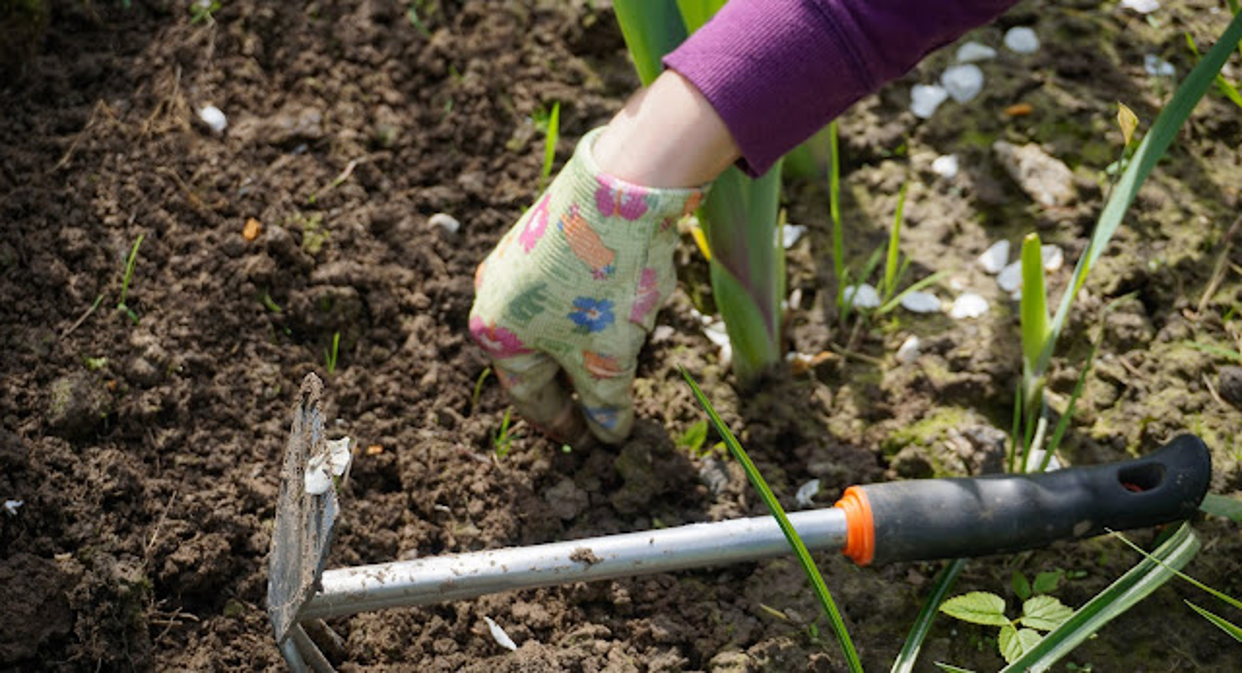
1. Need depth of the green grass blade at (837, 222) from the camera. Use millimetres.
787 millimetres.
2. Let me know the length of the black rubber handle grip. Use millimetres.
Estimated 130 millimetres.
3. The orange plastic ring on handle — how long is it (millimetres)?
Around 30 millimetres long.
